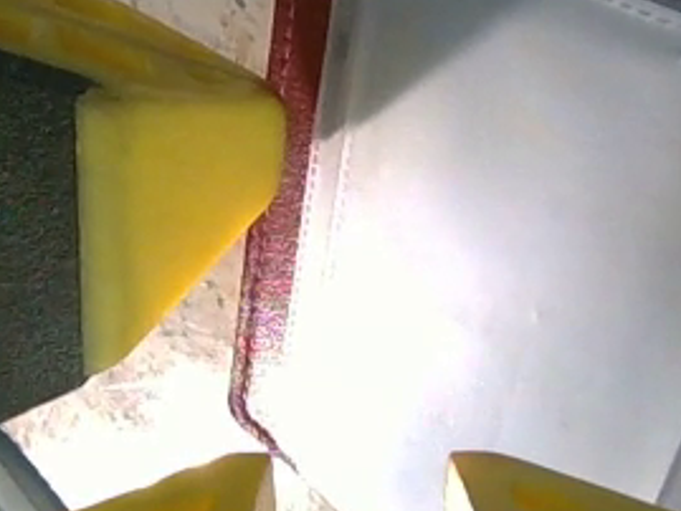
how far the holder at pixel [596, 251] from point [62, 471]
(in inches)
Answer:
Around 7.8 inches, point to point.
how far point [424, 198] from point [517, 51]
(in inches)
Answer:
Around 1.0 inches, point to point.
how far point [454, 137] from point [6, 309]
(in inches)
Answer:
Around 2.2 inches, point to point.
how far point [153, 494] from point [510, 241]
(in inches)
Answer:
Around 2.2 inches, point to point.
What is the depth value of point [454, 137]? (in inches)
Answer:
Around 4.9 inches.
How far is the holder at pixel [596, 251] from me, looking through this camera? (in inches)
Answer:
It's roughly 4.5 inches from the lens.
